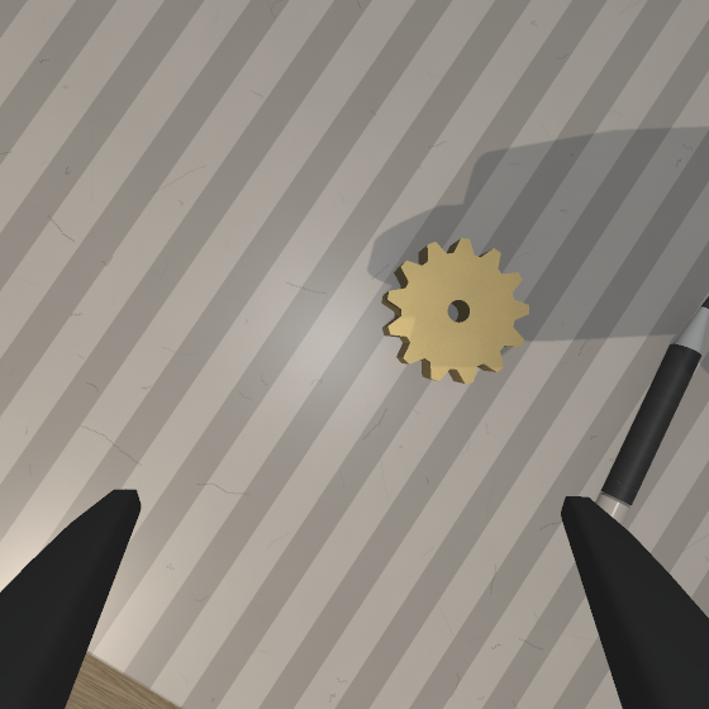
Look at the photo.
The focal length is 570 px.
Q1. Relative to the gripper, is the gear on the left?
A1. No

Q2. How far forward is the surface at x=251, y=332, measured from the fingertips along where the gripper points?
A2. 10.0 centimeters

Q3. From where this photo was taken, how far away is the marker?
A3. 21.6 centimeters

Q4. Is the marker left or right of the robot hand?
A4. Right

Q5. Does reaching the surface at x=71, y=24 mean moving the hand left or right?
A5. Left

